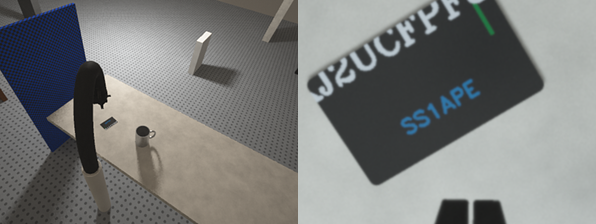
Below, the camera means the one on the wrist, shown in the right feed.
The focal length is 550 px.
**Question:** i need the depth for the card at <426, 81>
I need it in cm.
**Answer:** That's 22.8cm.

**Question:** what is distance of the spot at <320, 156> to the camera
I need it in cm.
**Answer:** Its depth is about 23.9cm.

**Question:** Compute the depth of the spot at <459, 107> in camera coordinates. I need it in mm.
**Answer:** It's 229mm away.

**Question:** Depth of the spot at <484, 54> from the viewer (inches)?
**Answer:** Approximately 8.8in.

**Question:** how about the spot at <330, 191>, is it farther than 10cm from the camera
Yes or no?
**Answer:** yes

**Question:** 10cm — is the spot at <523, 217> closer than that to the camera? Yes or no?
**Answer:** no

